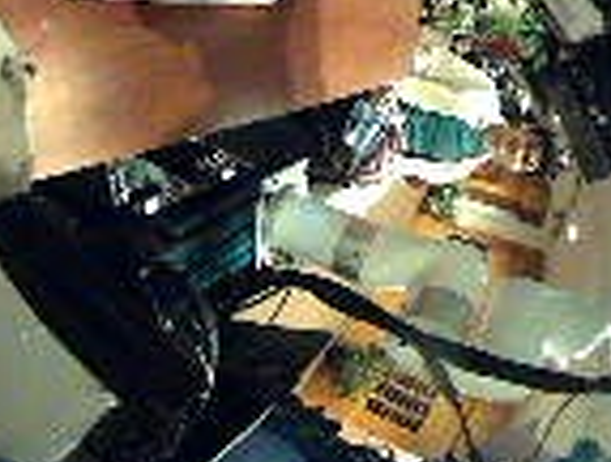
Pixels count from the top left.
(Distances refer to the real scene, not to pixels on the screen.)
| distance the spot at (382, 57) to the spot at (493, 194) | 6458 millimeters. |
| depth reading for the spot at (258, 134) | 1086 millimeters. |
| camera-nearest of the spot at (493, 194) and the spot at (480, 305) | The spot at (480, 305). |
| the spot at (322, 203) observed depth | 516 millimeters. |
